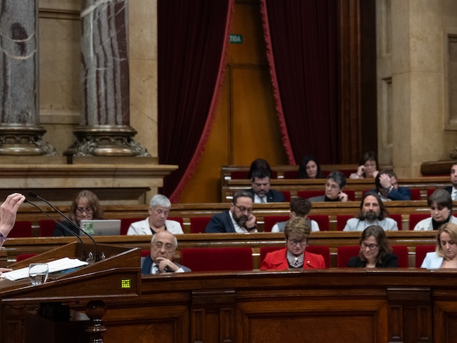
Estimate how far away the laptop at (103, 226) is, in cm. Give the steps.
Edges: (80, 228), (120, 227)
Physical size parallel to the image plane ≈ 26.2 cm
Size in the image = √((120 - 80)² + (228 - 227)²) = 40 px
Focal length ≈ 960 px
Distance from the camera = focal length × physical size / size in the image = 960 × 26.2 / 40 = 628.8 cm
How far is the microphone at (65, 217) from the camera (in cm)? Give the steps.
Edges: (27, 192), (96, 257)
Physical size parallel to the image plane ≈ 33.8 cm
Size in the image = √((96 - 27)² + (257 - 192)²) = 95 px
Distance from the camera = focal length × physical size / size in the image = 960 × 33.8 / 95 = 341.6 cm
